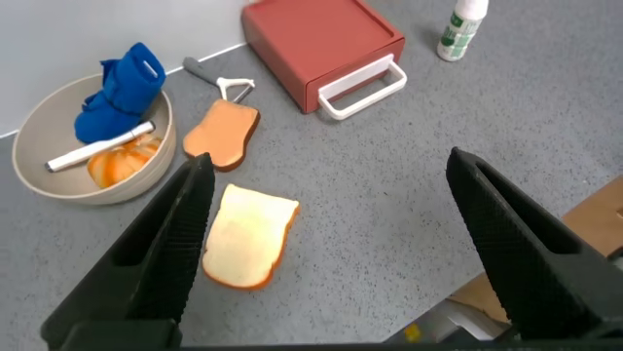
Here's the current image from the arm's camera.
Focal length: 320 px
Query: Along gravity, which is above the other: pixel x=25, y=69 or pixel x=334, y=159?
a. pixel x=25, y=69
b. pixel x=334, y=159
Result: a
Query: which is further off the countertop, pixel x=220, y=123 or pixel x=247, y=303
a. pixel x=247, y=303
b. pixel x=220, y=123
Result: b
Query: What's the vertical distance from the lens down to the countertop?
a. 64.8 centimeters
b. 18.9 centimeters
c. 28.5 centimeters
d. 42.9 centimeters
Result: d
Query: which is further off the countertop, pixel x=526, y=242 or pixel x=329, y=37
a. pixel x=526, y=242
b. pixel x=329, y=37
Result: a
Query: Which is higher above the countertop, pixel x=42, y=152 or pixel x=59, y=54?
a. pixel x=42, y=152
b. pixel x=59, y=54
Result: b
